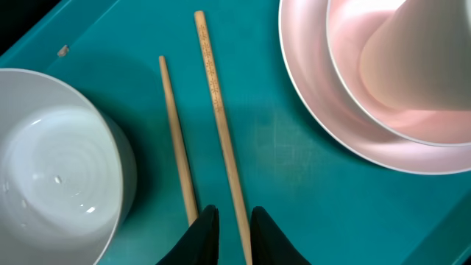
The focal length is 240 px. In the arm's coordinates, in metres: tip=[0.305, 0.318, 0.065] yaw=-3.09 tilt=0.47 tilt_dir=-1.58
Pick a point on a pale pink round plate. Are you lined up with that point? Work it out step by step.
Pale pink round plate: at (409, 157)
Going straight down, the gripper lands at: (230, 187)
Error right in the image ≈ 0.115 m
Error up in the image ≈ 0.021 m
Image right, in the arm's axes = (cos(yaw), sin(yaw)) = (cos(-3.09), sin(-3.09)) = (-0.999, -0.052)
Image up, in the arm's axes = (-sin(yaw), cos(yaw)) = (0.052, -0.999)
Move = error right × image right + error up × image up = 0.115 × (-0.999, -0.052) + 0.021 × (0.052, -0.999) = (-0.114, -0.027) m
Goal = tip + move = (0.305, 0.318) + (-0.114, -0.027) = (0.191, 0.291) m
Distance to move = √((-0.114)² + (-0.027)²) = 0.117 m
Lined up (within 0.02 m)? 0.117 ≥ 0.02, so no
